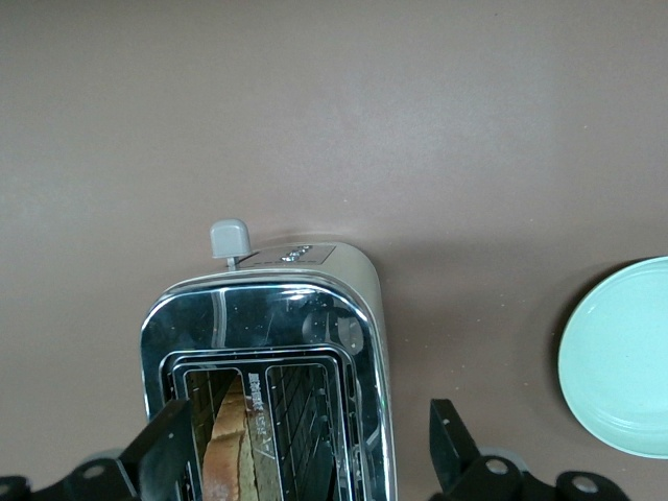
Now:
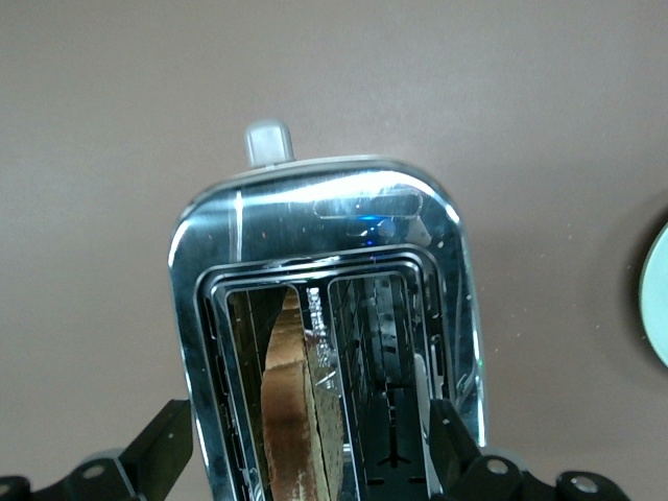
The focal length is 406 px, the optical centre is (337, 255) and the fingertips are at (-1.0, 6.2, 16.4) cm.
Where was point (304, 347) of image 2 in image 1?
[245, 418]
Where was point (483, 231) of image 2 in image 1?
[426, 296]
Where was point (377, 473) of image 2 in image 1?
out of view
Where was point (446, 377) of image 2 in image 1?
[358, 446]
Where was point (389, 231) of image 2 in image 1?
[313, 333]
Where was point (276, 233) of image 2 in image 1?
[225, 329]
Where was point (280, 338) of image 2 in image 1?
[227, 409]
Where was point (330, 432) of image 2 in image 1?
[269, 483]
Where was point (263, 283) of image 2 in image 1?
[215, 365]
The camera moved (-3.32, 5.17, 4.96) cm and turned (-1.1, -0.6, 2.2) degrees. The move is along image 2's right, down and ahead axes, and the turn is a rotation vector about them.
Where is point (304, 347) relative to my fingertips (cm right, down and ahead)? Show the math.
In image 1: (245, 418)
Lens distortion: small
Corrected for the turn = (245, 418) rotated by (1.1, 0.6, -2.2) degrees = (256, 412)
Shift in y = 412 - 347 = 65 px
Pixels from centre = 412 - 255 = 157 px
Depth = (focal length * move down - pixels from centre * move ahead) / shift = (406 * 5.17 - 157 * 4.96) / 65 = (2099.02 - 778.72) / 65 = 1320.3 / 65 = 20.3 cm
Right of the camera = (x - centre x) * depth / focal length = (304 - 337) * 20.3 / 406 = -1.6 cm
Down from the camera = (y - centre y) * depth / focal length = (347 - 255) * 20.3 / 406 = 4.6 cm
From the fingertips = (right, down, depth) - fingertips = (-1.6, 4.6, 20.3) - (-1.0, 6.2, 16.4) = (-0.6, -1.6, 3.9) cm
Would the fingertips close on that exact spot? no
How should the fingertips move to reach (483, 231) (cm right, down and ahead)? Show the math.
In image 1: (426, 296)
Lens distortion: small
Corrected for the turn = (426, 296) rotated by (1.1, 0.6, -2.2) degrees = (432, 285)
Shift in y = 285 - 231 = 54 px
Pixels from centre = 285 - 255 = 30 px
Depth = (focal length * move down - pixels from centre * move ahead) / shift = (406 * 5.17 - 30 * 4.96) / 54 = (2099.02 - 148.8) / 54 = 1950.22 / 54 = 36.1 cm
Right of the camera = (x - centre x) * depth / focal length = (483 - 337) * 36.1 / 406 = 13.0 cm
Down from the camera = (y - centre y) * depth / focal length = (231 - 255) * 36.1 / 406 = -2.1 cm
From the fingertips = (right, down, depth) - fingertips = (13.0, -2.1, 36.1) - (-1.0, 6.2, 16.4) = (14.0, -8.3, 19.7) cm
Would the fingertips close on that exact spot? no
